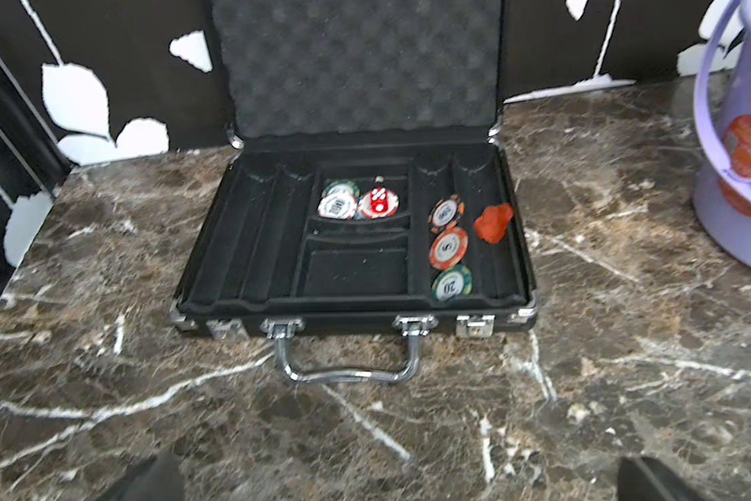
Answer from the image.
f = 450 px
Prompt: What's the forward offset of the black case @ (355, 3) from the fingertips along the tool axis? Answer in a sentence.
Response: The forward distance from the fingertips along the tool axis to the black case @ (355, 3) is 41.4cm.

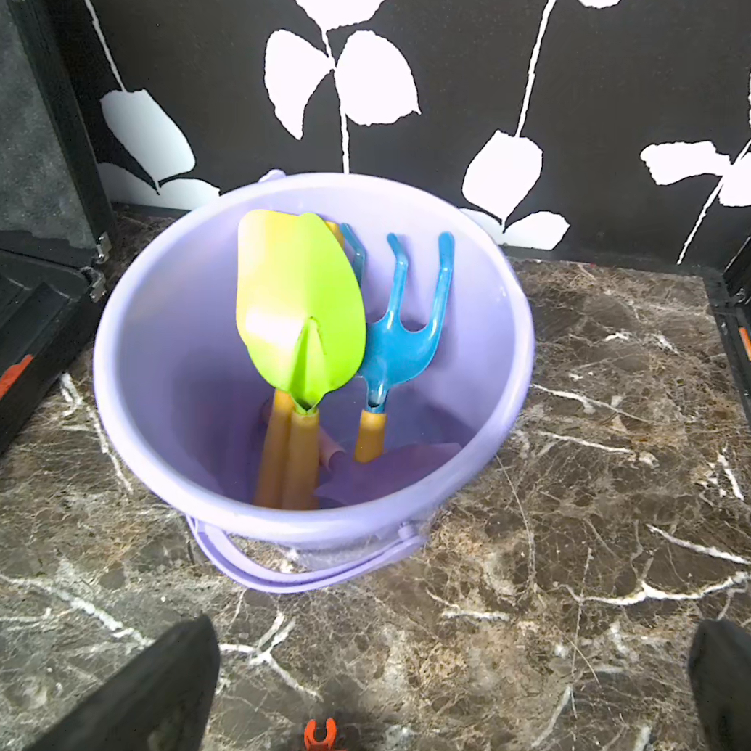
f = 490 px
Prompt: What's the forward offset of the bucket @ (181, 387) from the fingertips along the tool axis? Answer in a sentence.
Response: The forward distance from the fingertips along the tool axis to the bucket @ (181, 387) is 17.5cm.

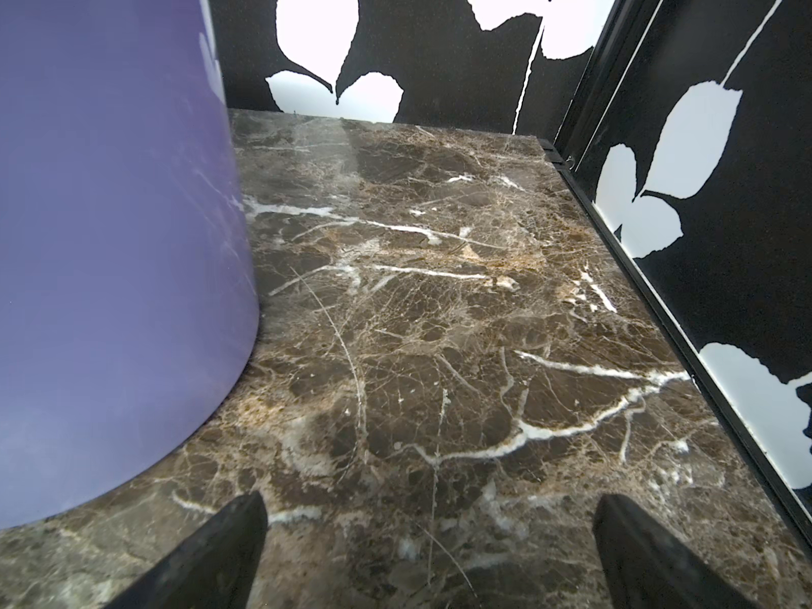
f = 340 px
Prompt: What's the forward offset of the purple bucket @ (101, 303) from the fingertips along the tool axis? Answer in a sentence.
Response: The forward distance from the fingertips along the tool axis to the purple bucket @ (101, 303) is 2.2cm.

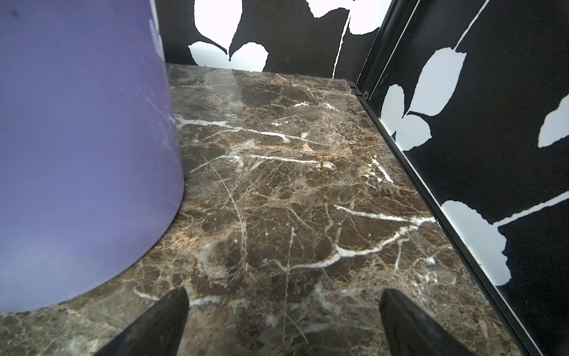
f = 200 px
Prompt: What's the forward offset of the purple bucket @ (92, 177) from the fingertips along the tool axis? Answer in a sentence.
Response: The forward distance from the fingertips along the tool axis to the purple bucket @ (92, 177) is 2.2cm.

